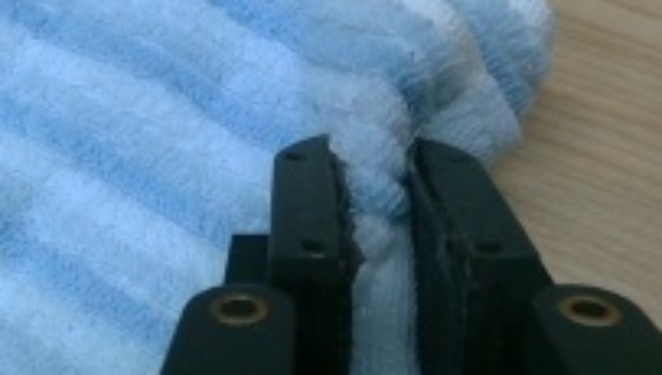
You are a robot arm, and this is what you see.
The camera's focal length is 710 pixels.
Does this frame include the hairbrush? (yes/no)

No.

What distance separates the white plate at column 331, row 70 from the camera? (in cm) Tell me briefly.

This photo doesn't show any white plate.

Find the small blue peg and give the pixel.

There isn't a small blue peg in this view.

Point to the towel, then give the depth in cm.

column 24, row 167, 9.6 centimeters

